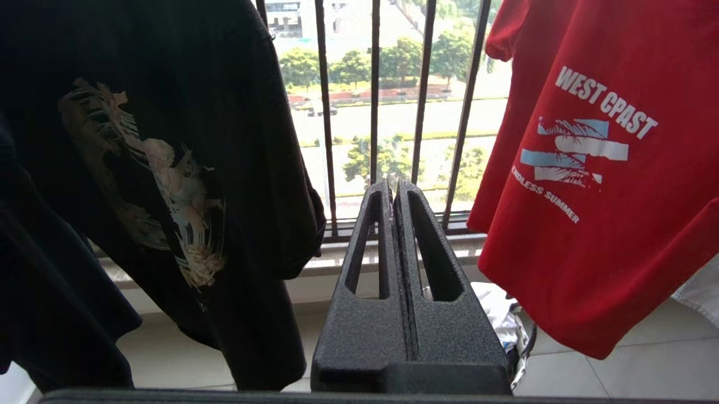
the spot at pixel <650, 350> distance from lens:
128 centimeters
the spot at pixel <657, 362> z distance from camera:
125 centimeters
the spot at pixel <194, 368> camera depth:
125 centimeters
real distance the spot at pixel <650, 350> to the spot at pixel <194, 368>:
159 centimeters
